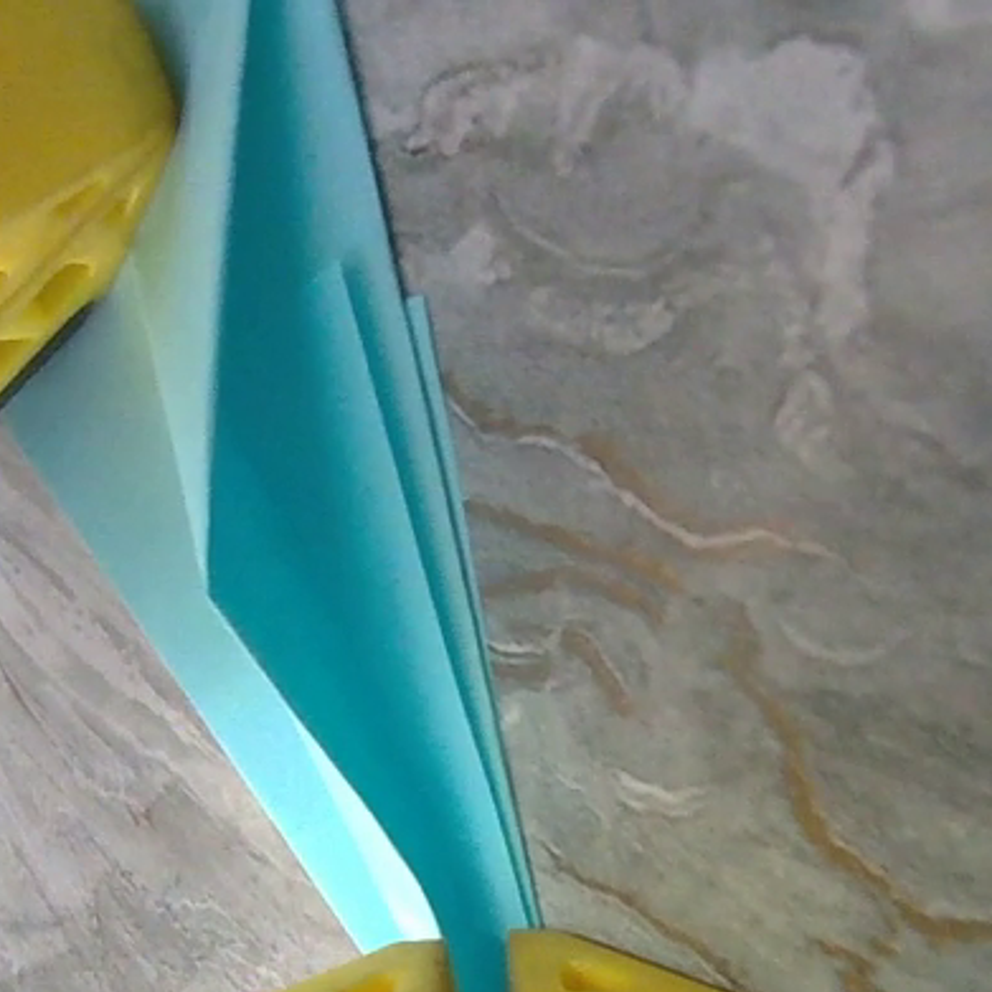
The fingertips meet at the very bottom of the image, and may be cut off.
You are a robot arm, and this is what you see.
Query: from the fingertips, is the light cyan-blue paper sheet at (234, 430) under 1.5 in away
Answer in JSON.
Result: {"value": false}
